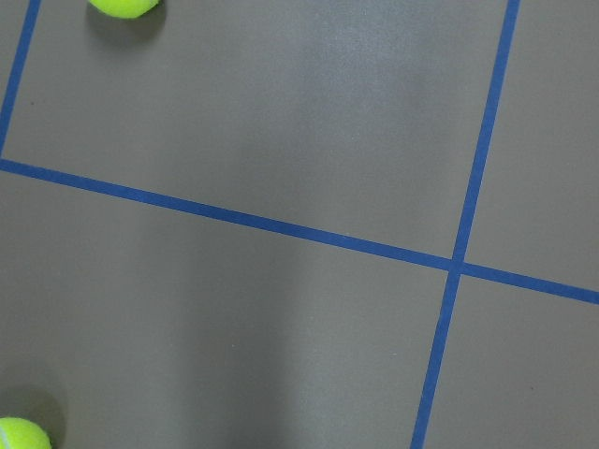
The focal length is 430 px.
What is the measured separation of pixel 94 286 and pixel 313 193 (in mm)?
201

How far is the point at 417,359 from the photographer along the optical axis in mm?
359

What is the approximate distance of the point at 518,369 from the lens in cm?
35.7

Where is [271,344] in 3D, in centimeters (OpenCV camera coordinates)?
(-2.3, 10.2, 36.1)

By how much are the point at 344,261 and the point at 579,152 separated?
21.7 centimetres

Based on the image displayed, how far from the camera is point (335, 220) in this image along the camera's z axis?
0.363 meters

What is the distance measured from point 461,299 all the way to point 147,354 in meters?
0.267

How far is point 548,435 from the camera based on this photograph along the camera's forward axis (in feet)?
1.166

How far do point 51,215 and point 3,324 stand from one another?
101mm

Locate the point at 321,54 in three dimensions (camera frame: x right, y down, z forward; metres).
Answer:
(0.019, -0.143, 0.368)

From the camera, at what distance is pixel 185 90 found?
36.9cm

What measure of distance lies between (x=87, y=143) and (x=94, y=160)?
0.016m

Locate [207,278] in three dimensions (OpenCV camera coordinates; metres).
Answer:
(-0.078, 0.047, 0.364)

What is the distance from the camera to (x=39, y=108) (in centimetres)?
37.0

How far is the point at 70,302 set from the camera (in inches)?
14.37

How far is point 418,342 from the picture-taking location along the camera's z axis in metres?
0.359

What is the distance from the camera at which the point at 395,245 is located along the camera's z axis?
1.187 ft

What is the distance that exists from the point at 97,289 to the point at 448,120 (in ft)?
1.080
